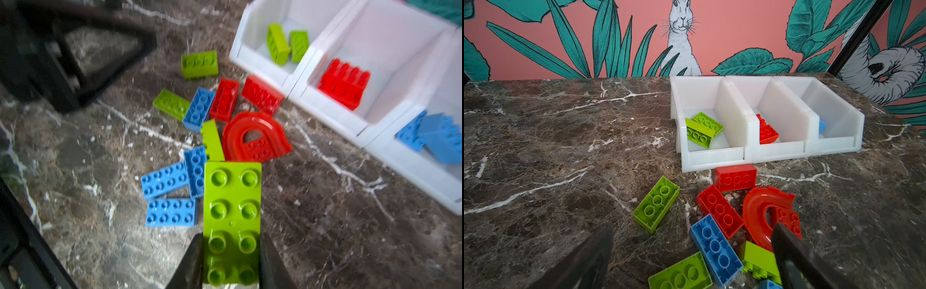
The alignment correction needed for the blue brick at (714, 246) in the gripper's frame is one inch to the right and four inches down.
